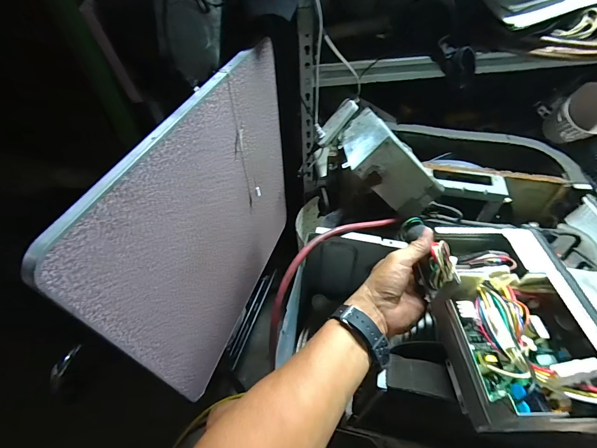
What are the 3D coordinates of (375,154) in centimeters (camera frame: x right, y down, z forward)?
(11.0, -10.1, 45.4)

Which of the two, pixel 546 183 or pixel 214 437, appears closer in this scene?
pixel 214 437

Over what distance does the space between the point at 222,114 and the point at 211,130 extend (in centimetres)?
4.3

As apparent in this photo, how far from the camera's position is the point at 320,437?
0.952 ft

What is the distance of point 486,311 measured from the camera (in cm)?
33.8

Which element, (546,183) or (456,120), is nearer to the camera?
(546,183)

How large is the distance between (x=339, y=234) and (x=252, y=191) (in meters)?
0.316

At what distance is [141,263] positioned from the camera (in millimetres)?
428

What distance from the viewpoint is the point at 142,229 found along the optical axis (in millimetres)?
413

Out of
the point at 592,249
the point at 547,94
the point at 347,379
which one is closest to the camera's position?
the point at 347,379

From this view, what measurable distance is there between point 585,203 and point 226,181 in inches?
40.25

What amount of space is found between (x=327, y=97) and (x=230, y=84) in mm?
498

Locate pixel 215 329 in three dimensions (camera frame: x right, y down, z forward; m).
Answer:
(-0.189, 0.240, 0.720)

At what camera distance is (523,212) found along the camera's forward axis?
0.599 metres

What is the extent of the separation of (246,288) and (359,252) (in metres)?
0.456

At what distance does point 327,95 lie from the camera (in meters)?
0.961

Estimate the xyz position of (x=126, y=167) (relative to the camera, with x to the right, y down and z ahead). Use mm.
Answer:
(-200, -66, 367)

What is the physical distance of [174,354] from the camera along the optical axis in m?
0.574

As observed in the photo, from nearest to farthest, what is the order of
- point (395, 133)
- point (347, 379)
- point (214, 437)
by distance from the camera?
1. point (214, 437)
2. point (347, 379)
3. point (395, 133)

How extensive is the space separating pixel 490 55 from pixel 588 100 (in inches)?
10.56

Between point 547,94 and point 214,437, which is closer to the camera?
point 214,437

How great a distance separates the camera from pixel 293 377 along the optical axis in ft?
1.023

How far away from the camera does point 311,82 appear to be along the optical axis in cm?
79.1
